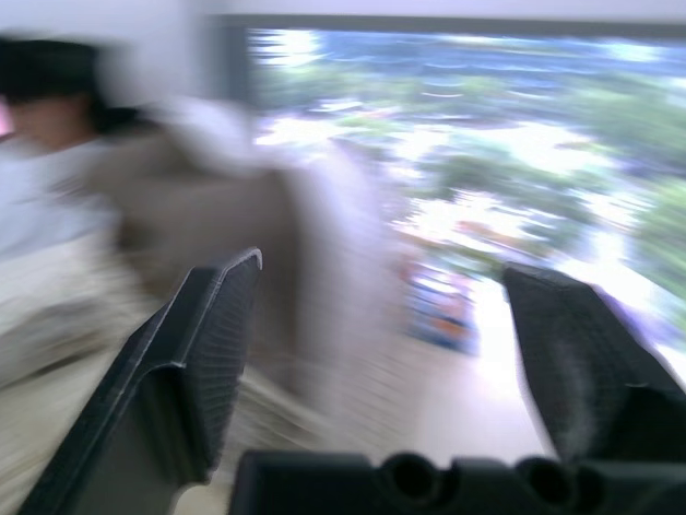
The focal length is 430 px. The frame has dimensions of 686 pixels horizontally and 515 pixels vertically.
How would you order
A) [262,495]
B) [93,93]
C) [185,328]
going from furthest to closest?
1. [93,93]
2. [185,328]
3. [262,495]

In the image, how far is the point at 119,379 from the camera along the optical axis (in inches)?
2.41

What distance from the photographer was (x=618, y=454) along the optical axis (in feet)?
0.21

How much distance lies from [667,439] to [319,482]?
0.167ft

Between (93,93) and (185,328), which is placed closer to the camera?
(185,328)

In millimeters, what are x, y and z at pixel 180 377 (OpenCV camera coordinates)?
(-24, 18, 62)

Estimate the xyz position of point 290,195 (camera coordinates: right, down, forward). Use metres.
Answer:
(-0.026, -0.030, 0.207)

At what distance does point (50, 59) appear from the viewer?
0.81 meters

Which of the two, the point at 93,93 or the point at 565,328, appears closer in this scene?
the point at 565,328

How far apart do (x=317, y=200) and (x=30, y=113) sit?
912 millimetres

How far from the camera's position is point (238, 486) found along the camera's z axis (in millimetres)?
49

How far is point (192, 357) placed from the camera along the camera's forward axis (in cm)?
6.5

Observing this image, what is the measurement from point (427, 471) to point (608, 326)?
3.9cm

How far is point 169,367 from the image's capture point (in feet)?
0.20

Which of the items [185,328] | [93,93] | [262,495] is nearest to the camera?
[262,495]

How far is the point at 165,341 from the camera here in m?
0.07

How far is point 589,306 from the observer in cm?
7.3

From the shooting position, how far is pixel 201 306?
7.3 cm

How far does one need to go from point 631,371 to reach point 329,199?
16.0 cm

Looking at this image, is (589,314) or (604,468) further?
(589,314)

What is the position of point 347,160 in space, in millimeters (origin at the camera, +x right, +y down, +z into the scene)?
(2, -53, 232)
